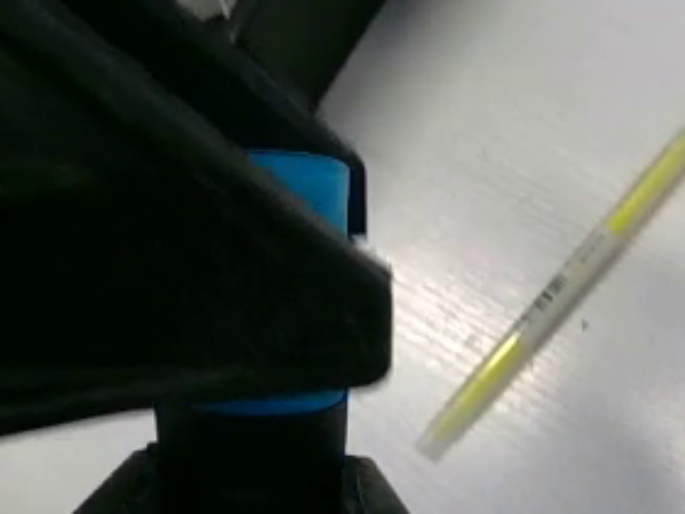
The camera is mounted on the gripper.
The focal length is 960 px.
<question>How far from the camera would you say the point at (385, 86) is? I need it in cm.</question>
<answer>The depth is 39.9 cm.</answer>
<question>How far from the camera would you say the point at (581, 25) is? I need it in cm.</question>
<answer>The depth is 37.1 cm.</answer>
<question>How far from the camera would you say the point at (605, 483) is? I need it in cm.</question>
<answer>The depth is 31.6 cm.</answer>
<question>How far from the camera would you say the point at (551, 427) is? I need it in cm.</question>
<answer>The depth is 32.9 cm.</answer>
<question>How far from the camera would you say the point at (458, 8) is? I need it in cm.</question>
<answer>The depth is 39.6 cm.</answer>
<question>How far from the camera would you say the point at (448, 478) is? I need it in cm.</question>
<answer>The depth is 33.8 cm.</answer>
